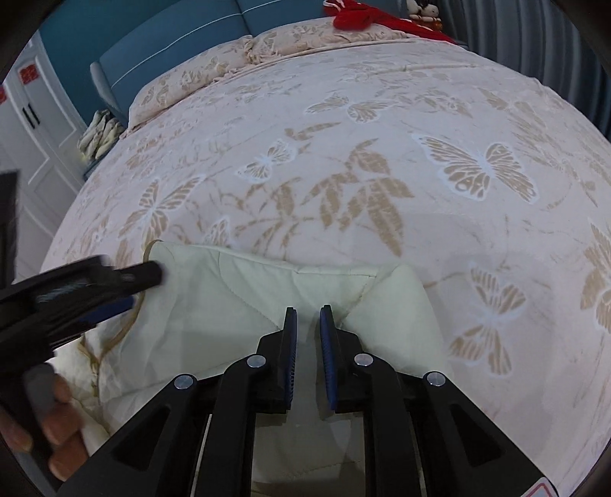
How much farther from the viewer is point (264,56) than point (384,307)? The gap is 56.9 cm.
how far away is point (293,299) from the camera in this shot It's roughly 13.9 cm from the lens.
how far away is point (252,159) from the camera in this shot The depth is 25.1 cm.
depth from camera for point (271,318) Around 13.7 cm.
Is distance camera to point (197,129) smaller than 30 cm? (yes/no) no
Give me the range from the camera to point (294,389). The camera is 11.3 cm from point (294,389).
